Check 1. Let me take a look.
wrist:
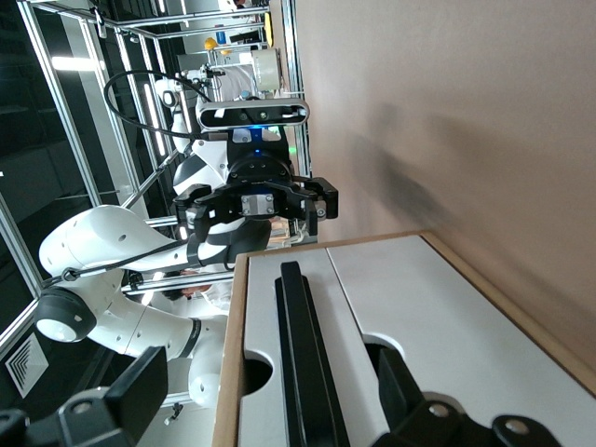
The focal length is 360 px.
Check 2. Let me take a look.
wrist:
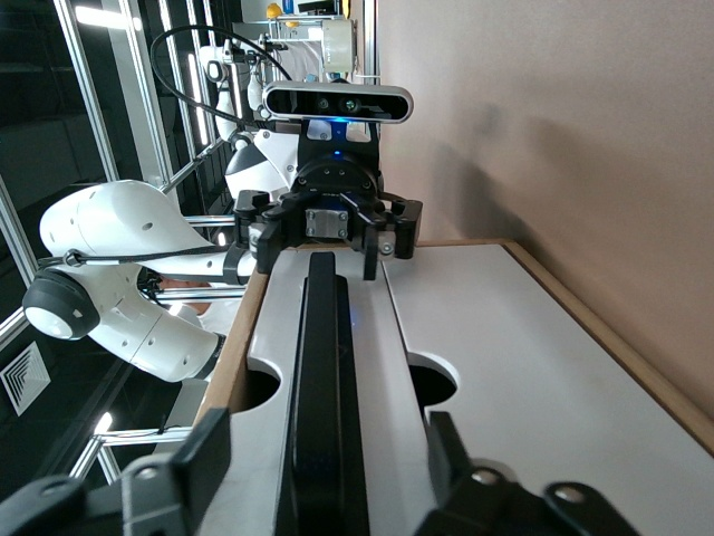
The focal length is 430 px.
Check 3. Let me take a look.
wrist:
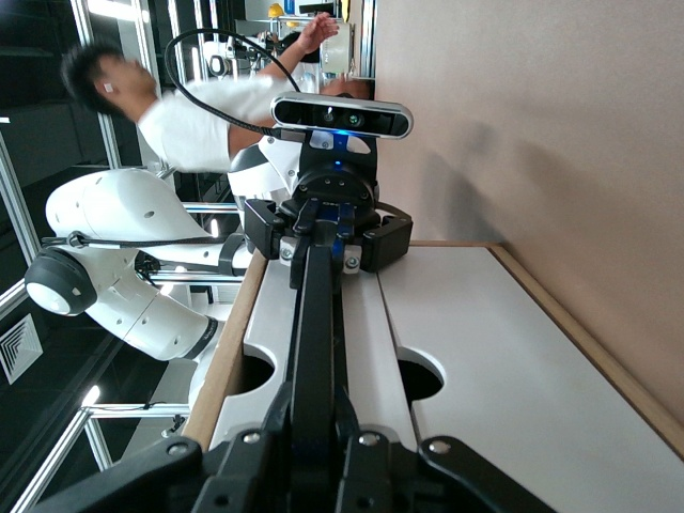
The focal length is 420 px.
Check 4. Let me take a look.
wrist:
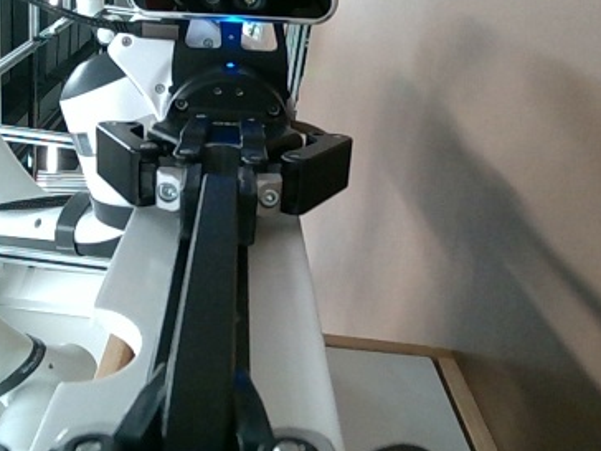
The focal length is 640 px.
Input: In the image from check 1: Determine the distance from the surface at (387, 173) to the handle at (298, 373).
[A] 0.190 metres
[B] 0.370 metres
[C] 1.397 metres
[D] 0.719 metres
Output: [B] 0.370 metres
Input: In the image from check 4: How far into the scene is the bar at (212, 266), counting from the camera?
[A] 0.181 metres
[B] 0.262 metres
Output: [A] 0.181 metres
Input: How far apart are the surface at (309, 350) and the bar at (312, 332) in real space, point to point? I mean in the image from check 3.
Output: 0.010 metres
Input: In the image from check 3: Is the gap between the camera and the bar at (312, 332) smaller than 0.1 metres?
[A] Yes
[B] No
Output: [B] No
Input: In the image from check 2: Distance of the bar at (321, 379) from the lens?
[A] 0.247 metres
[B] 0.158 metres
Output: [B] 0.158 metres
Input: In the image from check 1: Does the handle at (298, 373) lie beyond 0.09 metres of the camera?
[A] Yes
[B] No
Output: [A] Yes
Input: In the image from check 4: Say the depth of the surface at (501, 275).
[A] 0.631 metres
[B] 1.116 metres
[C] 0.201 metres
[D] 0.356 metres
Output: [D] 0.356 metres
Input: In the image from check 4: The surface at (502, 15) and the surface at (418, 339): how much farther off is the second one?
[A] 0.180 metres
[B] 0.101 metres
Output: [B] 0.101 metres
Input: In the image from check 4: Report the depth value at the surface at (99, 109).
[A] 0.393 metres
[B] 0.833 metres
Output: [A] 0.393 metres
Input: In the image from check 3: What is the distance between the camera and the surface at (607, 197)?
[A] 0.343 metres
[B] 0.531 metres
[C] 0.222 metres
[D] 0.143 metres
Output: [C] 0.222 metres
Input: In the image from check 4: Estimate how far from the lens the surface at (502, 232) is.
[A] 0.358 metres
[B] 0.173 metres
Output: [A] 0.358 metres
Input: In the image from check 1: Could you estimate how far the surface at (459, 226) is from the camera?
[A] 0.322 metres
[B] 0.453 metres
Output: [A] 0.322 metres
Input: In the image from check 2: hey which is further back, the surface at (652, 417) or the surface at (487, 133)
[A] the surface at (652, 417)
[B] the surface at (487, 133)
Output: [B] the surface at (487, 133)
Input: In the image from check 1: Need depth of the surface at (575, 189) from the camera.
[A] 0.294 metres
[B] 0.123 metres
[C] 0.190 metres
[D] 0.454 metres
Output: [C] 0.190 metres
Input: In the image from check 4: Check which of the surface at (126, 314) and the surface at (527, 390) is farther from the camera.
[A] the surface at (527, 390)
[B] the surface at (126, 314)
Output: [A] the surface at (527, 390)
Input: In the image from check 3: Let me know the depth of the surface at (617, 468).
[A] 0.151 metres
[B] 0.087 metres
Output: [A] 0.151 metres
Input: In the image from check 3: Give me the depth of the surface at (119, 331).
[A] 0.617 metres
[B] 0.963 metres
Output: [A] 0.617 metres
